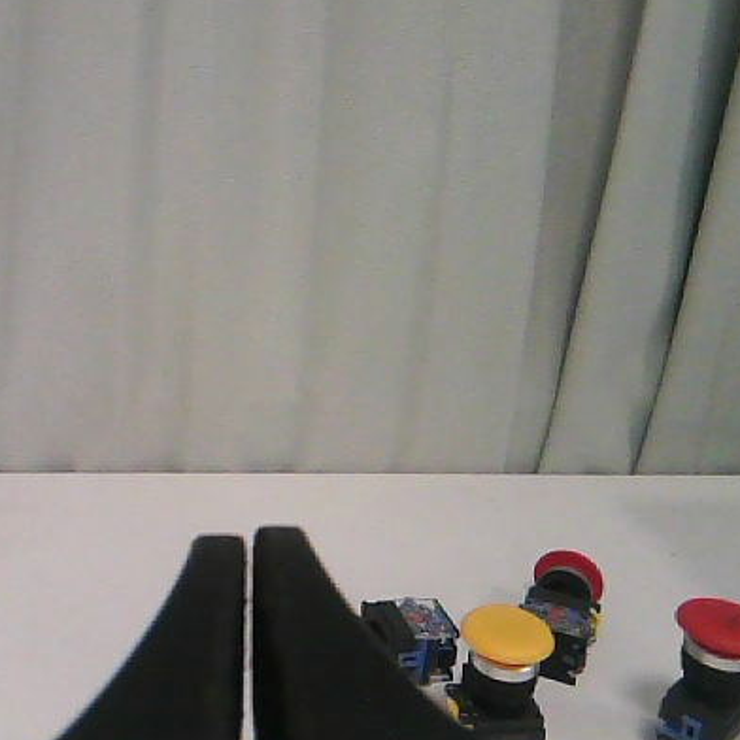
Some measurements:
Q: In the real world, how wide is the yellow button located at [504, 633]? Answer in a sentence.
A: The yellow button located at [504, 633] measures 3.6 cm across.
